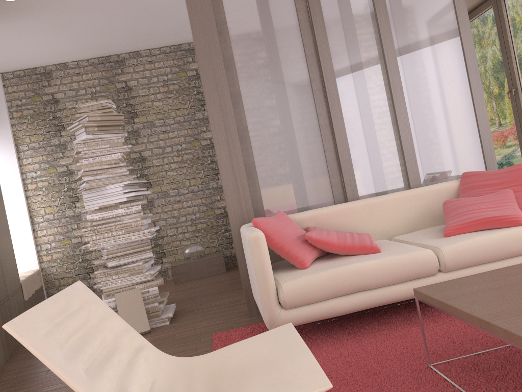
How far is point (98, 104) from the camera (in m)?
4.19
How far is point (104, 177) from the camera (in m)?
4.18
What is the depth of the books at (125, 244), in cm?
416.7
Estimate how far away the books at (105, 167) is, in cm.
417.3
